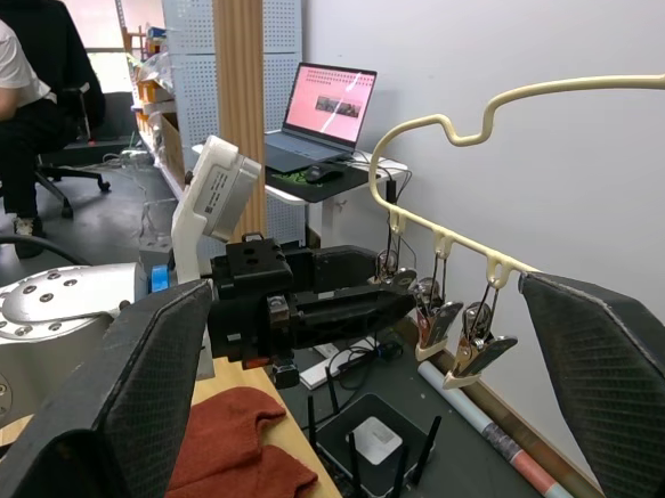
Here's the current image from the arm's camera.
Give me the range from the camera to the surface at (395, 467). Close to 39.2 inches.
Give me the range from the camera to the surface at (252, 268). Close to 8.3 inches.
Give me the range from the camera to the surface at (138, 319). Close to 3.0 inches.
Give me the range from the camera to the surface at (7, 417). Close to 7.6 inches.
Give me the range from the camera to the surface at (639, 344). Close to 2.7 inches.
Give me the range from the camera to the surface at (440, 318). Close to 9.3 inches.
